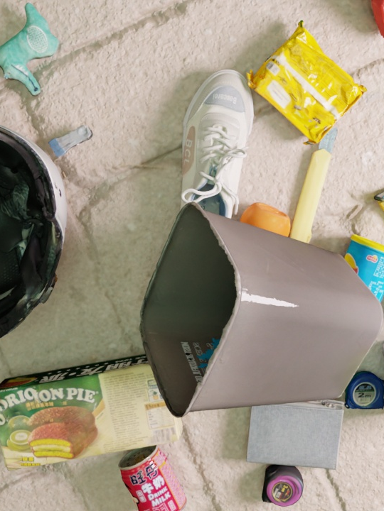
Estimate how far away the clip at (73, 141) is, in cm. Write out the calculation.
Edge pixels: (52, 150), (89, 128)
Real size across the view ≈ 5.7 cm
Apparent size = √((89 - 52)² + (150 - 128)²) = 43 px
Focal length ≈ 650 px
Depth = focal length × real size / apparent size = 650 × 5.7 / 43 = 86.2 cm
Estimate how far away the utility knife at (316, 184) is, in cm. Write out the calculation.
Edge pixels: (332, 127), (303, 241)
Real size across the view ≈ 15.8 cm
Apparent size = √((332 - 303)² + (241 - 127)²) = 118 px
Depth = focal length × real size / apparent size = 650 × 15.8 / 118 = 87.0 cm
